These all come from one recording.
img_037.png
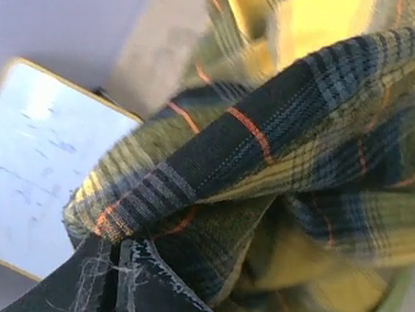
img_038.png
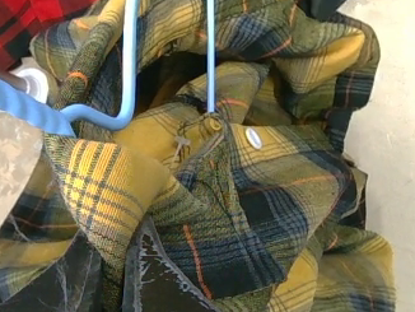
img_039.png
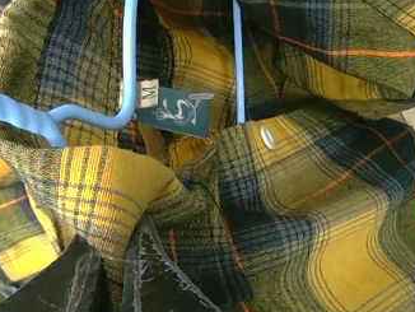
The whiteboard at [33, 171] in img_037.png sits 69.2 centimeters from the camera.
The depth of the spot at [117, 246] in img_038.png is 11.2 centimeters.
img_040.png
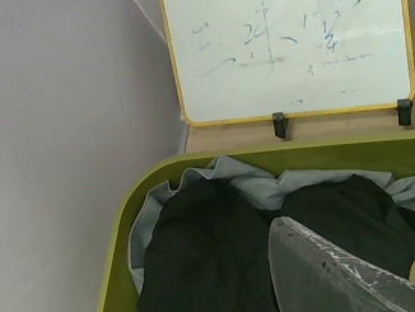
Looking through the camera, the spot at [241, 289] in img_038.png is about 17.5 centimeters away.
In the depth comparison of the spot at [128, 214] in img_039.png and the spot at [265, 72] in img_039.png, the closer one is the spot at [128, 214] in img_039.png.
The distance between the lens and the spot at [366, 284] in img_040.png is 9.5 centimeters.
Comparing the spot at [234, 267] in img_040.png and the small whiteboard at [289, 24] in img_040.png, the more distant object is the small whiteboard at [289, 24] in img_040.png.
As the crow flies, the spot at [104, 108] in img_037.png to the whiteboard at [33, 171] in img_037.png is 14.0 centimeters.
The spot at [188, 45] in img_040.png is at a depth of 67.7 centimeters.
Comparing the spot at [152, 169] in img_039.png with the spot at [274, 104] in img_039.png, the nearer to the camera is the spot at [152, 169] in img_039.png.
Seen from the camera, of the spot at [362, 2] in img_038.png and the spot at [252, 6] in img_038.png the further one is the spot at [362, 2] in img_038.png.
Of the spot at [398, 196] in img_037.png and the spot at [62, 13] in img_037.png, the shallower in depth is the spot at [398, 196] in img_037.png.
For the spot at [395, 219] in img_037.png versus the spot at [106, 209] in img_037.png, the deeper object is the spot at [395, 219] in img_037.png.
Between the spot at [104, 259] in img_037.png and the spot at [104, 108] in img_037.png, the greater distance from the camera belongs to the spot at [104, 108] in img_037.png.
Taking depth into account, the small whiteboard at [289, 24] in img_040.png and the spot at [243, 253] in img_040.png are 29.4 centimeters apart.
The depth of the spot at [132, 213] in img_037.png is 11.8 centimeters.
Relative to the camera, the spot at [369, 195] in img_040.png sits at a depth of 45.0 centimeters.
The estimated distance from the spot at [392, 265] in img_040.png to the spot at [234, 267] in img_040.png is 14.2 centimeters.
